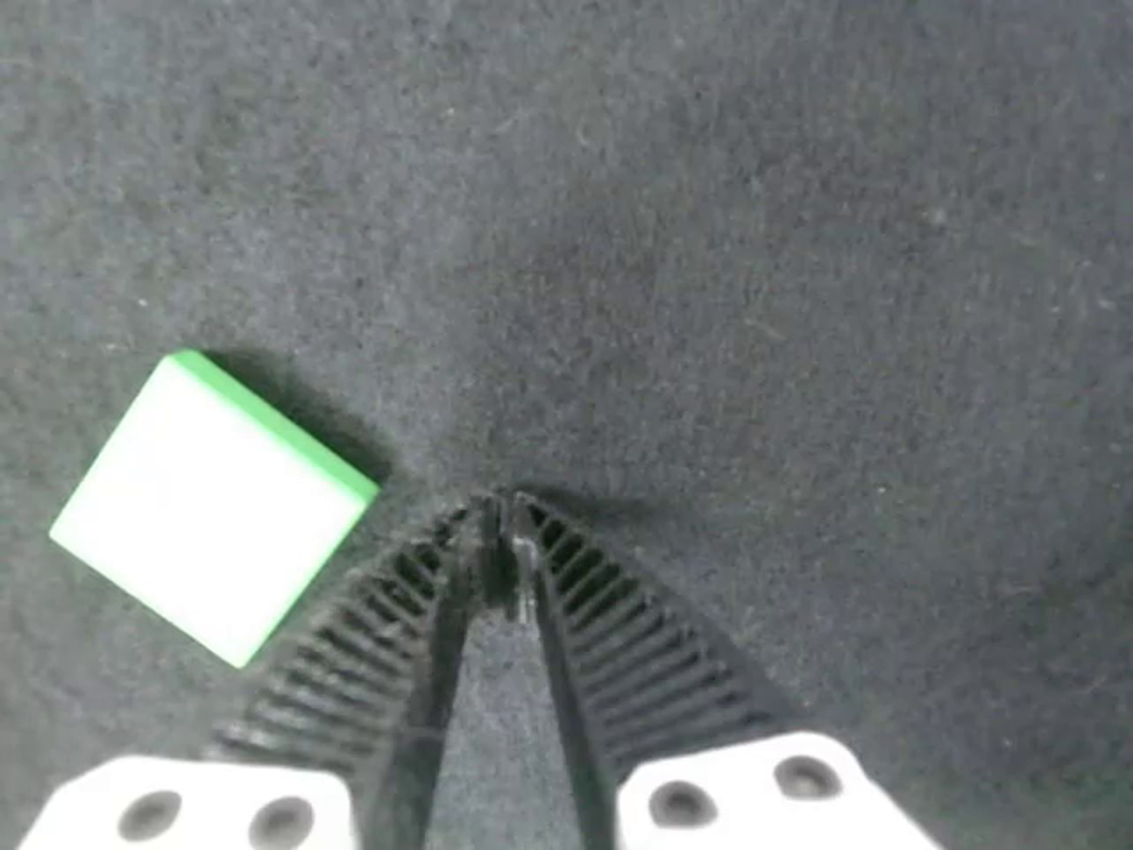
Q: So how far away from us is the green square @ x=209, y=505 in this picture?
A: I'd say 11.8 cm.
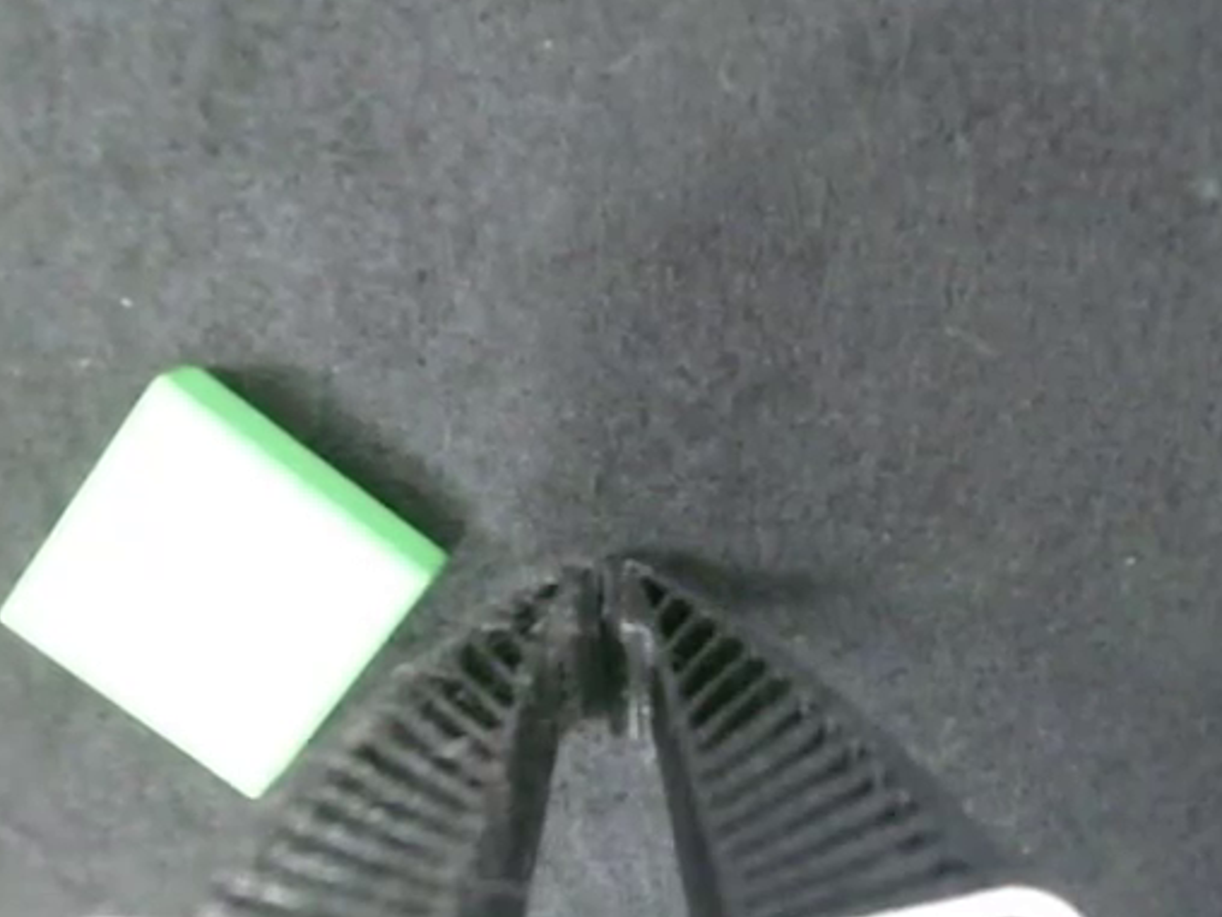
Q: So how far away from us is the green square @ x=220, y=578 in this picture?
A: I'd say 11.7 cm.
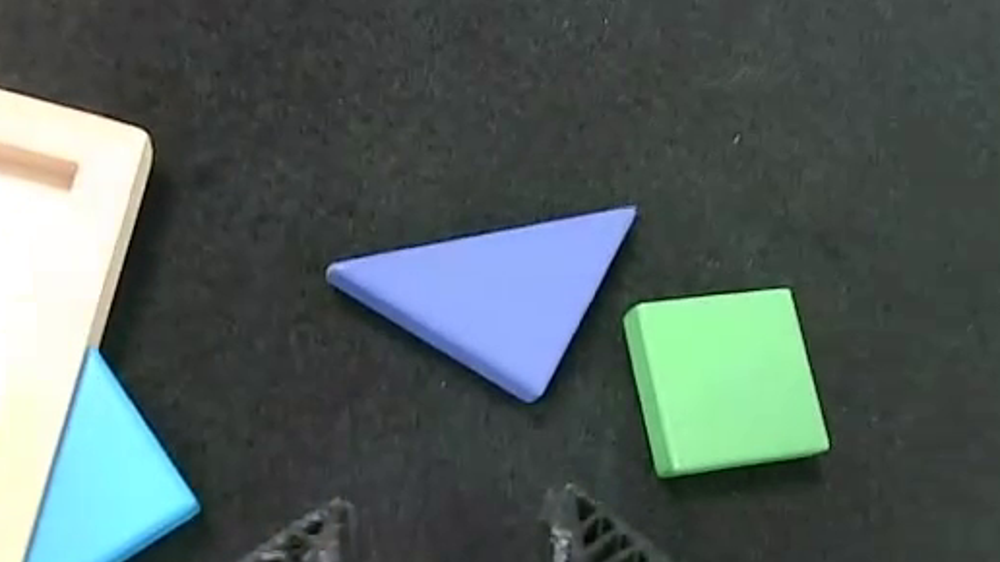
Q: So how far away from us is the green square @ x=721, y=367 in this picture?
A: I'd say 17.8 cm.
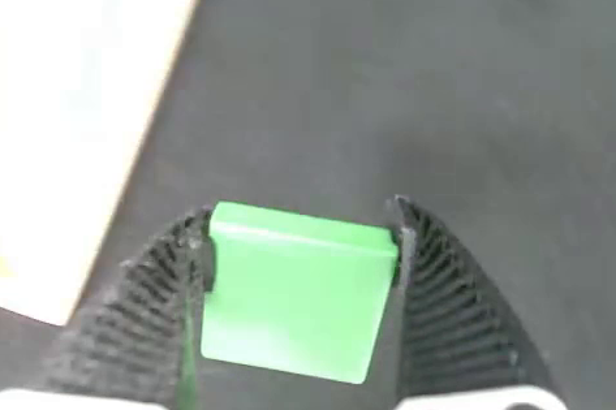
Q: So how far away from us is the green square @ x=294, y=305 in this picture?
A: I'd say 12.4 cm.
